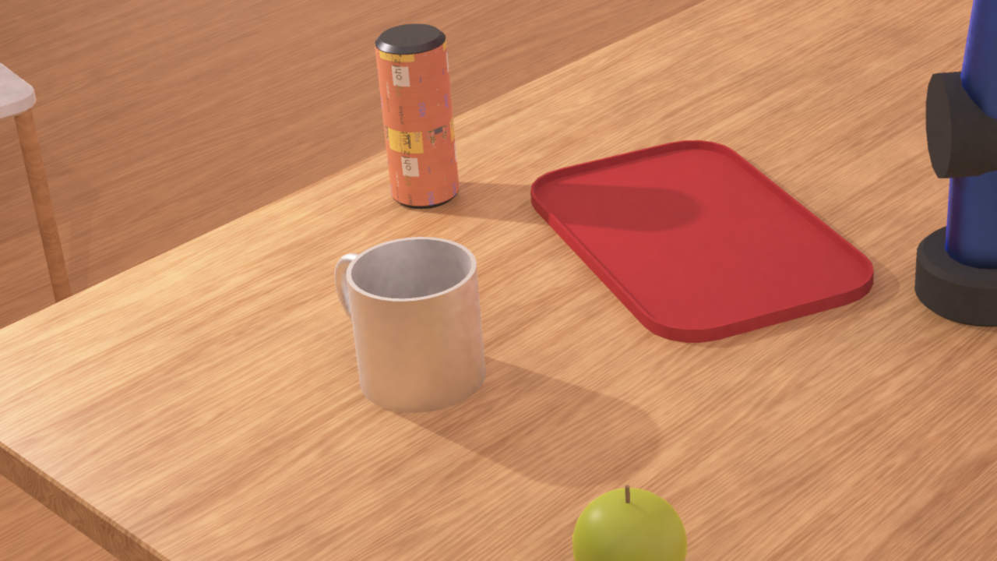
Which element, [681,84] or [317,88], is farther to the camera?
[317,88]

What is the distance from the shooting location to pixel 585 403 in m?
1.100

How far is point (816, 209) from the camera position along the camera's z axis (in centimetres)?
130.3

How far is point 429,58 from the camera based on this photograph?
4.222 feet

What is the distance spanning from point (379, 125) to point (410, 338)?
2.552 meters

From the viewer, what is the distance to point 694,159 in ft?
4.541

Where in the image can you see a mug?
(415, 333)

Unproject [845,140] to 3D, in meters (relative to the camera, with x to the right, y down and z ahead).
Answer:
(0.278, -0.112, 1.402)

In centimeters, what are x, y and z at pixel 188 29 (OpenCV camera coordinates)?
(-73.5, -59.3, 415.1)

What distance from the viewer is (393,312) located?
106.9 centimetres

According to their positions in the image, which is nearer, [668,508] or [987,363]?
[668,508]

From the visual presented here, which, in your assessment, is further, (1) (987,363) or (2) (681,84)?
(2) (681,84)

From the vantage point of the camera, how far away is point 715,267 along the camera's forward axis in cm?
123.2

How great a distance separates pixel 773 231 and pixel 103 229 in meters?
2.213

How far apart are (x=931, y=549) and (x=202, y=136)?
2824 millimetres

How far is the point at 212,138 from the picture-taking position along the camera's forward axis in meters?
3.601

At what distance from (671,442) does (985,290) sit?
239mm

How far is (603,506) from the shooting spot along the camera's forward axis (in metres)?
0.917
